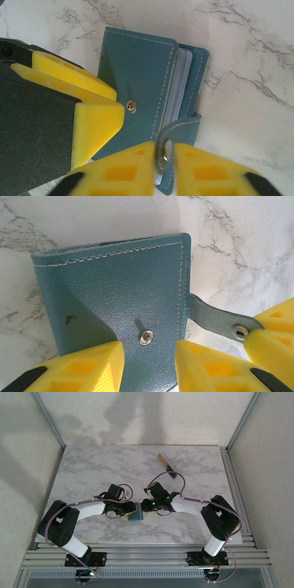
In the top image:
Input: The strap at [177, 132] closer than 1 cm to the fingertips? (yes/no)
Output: No.
